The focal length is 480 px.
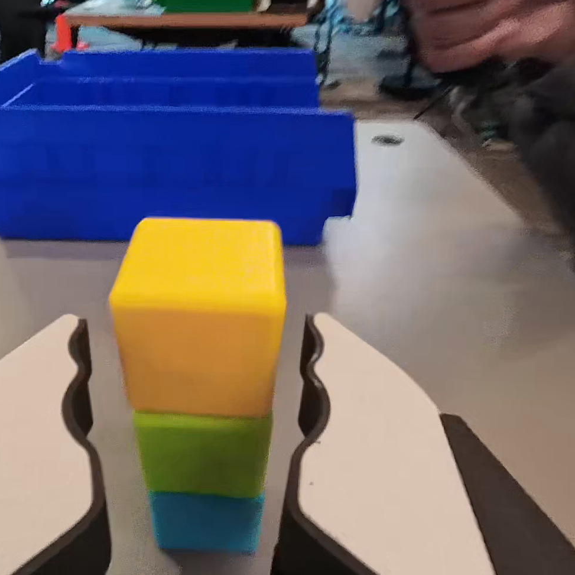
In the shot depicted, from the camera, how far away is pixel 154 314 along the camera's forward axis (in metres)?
0.108

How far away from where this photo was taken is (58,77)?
0.477 meters

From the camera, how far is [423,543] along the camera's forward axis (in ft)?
0.220

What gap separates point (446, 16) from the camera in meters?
0.320

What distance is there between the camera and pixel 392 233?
426 millimetres

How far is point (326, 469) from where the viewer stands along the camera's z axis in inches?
3.05

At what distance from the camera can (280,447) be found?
0.742 ft

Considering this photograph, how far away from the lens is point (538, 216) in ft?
7.466

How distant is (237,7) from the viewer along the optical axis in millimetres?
1589
